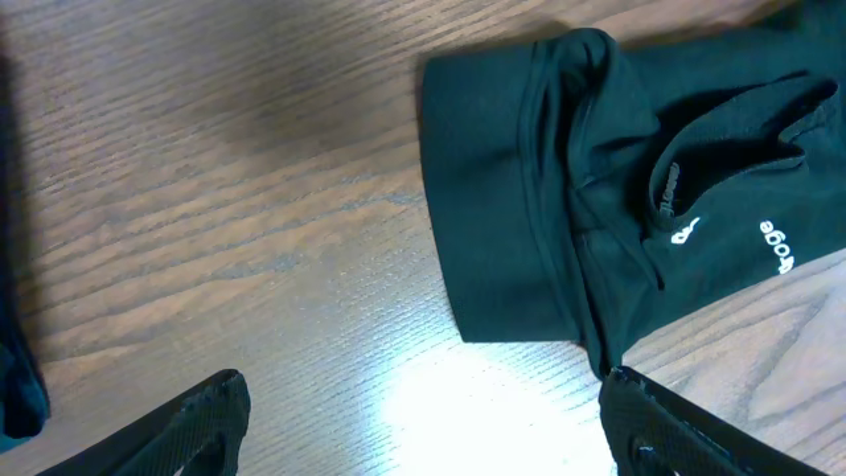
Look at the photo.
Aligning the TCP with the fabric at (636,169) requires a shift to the right.
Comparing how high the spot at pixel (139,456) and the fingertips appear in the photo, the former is lower.
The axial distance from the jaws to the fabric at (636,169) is 7 in.
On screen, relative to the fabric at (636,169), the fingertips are lower.
